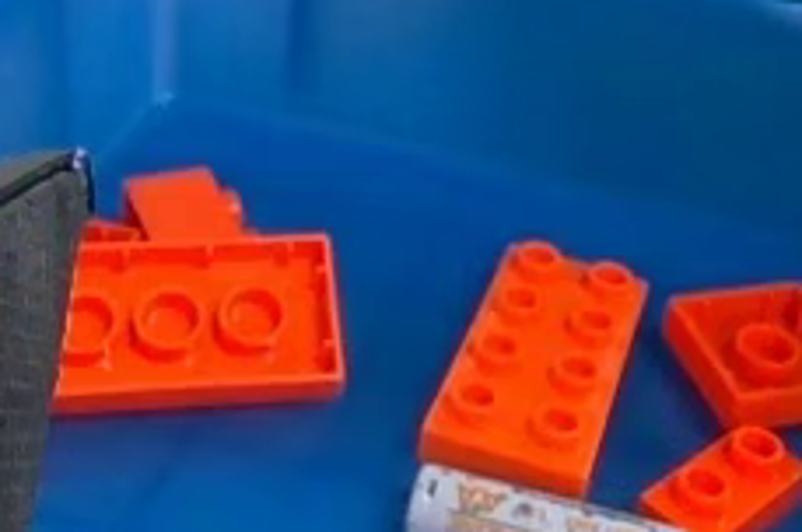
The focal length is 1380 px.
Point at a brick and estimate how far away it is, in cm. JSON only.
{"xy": [537, 362], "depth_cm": 26.2}
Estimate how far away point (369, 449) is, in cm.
25.2
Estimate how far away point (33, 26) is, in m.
0.28
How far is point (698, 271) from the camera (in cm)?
31.0
